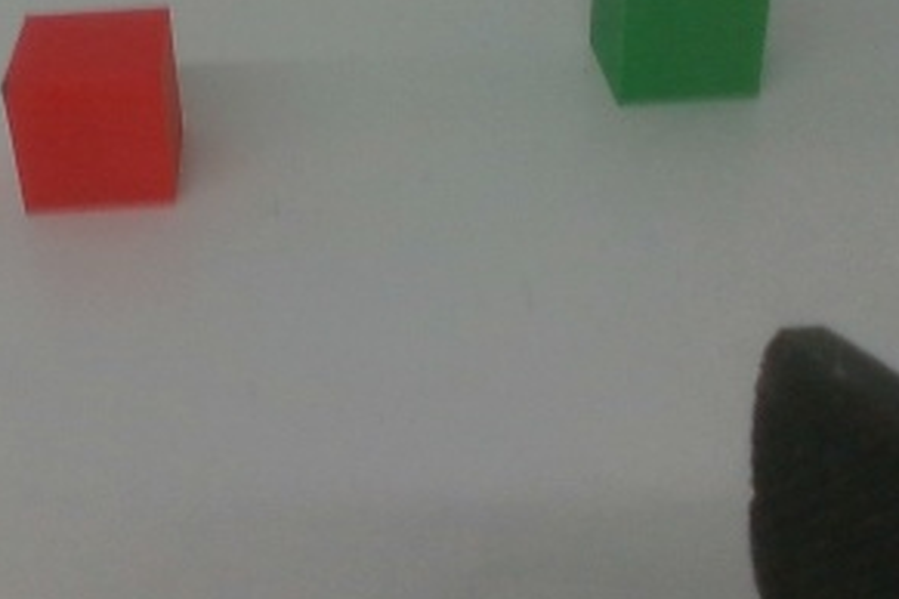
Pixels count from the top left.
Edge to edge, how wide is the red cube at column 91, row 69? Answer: 54 millimeters.
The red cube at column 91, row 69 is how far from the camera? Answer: 443 millimeters.
